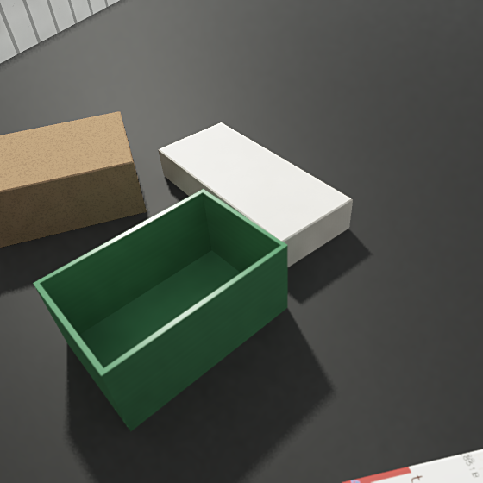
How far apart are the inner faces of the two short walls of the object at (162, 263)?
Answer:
approximately 9.0 cm
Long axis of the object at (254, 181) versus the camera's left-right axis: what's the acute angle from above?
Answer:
approximately 52 degrees
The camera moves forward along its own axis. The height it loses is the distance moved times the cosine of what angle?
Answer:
approximately 47 degrees
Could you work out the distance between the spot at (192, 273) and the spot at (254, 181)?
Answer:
approximately 7.0 cm
